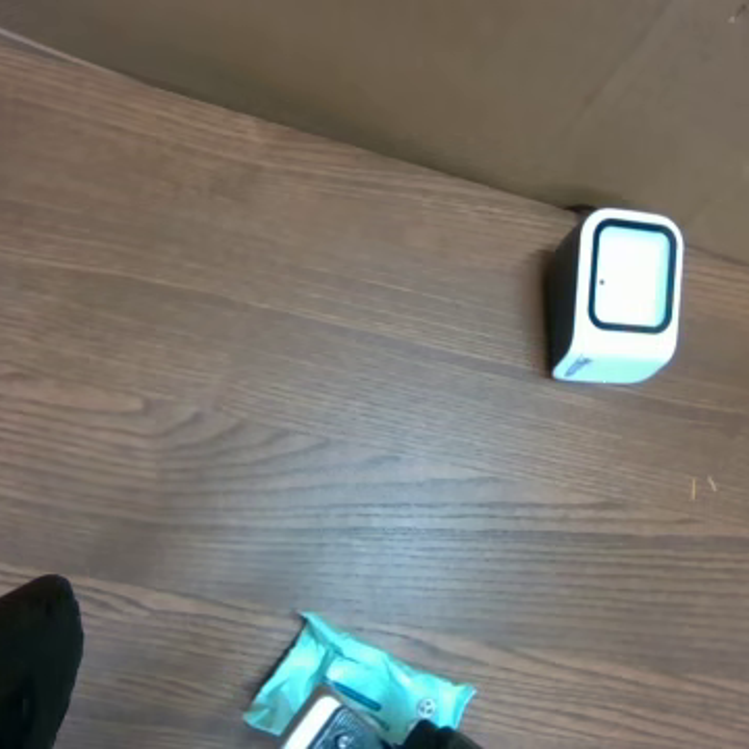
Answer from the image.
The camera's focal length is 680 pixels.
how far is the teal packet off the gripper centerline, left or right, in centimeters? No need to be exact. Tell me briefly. 3 cm to the left or so.
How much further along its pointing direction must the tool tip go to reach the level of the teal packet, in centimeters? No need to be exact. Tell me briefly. 25 cm in the pointing direction.
